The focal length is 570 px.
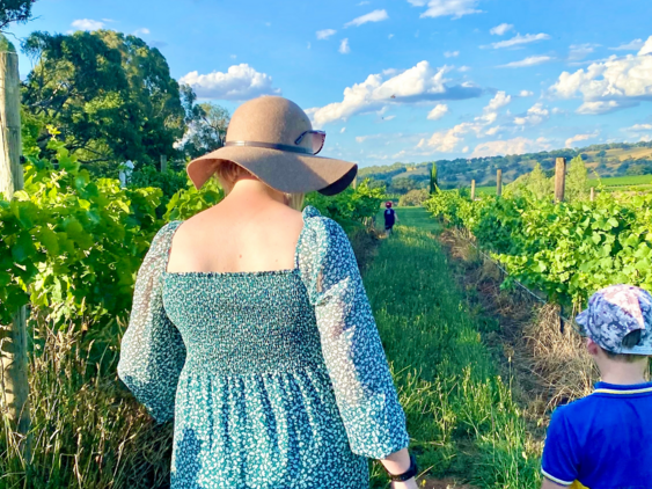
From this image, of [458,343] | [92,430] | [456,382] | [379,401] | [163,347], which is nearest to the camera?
[379,401]

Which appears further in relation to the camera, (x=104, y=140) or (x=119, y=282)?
(x=104, y=140)

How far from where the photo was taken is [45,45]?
95.1 ft

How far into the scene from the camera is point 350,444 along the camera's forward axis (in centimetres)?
136

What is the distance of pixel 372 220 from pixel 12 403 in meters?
20.7

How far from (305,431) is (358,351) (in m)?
0.26

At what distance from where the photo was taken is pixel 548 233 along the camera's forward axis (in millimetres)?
6845

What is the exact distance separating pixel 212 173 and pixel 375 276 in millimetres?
7877

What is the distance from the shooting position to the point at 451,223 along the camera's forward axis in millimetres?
24039

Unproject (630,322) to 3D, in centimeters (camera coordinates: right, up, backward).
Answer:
(93, -24, -172)

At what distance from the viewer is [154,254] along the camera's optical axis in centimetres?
151

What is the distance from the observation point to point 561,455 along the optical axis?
1.73 m

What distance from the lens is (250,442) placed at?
4.56ft

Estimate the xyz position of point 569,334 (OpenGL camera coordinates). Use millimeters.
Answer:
(2480, -915, -5779)

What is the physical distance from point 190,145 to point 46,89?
11280 mm

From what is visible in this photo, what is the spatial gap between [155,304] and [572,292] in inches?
209

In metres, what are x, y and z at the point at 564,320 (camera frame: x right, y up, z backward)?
(2.57, -0.82, -6.09)

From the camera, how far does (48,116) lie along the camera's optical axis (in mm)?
23269

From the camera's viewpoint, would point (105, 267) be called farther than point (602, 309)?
Yes

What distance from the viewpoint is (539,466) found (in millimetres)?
3275

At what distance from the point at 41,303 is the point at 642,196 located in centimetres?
441

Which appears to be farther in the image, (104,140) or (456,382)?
(104,140)

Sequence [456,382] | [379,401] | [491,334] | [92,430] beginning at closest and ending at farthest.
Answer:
1. [379,401]
2. [92,430]
3. [456,382]
4. [491,334]
